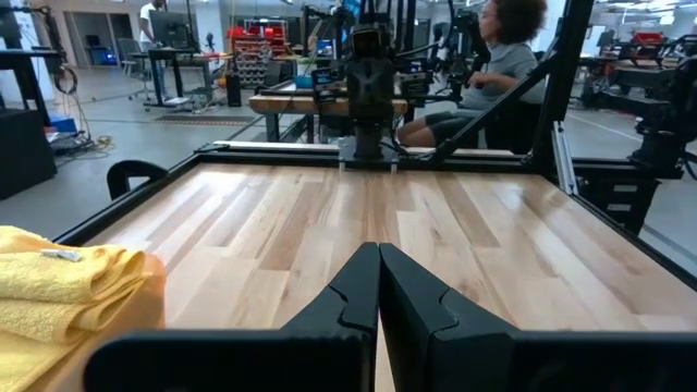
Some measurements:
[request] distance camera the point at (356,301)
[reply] 0.067 m.
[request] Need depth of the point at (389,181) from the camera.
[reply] 0.696 m.
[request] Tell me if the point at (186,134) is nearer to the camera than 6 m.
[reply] Yep.
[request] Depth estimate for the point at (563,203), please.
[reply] 0.610 m.
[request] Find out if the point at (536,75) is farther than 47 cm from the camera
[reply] Yep.
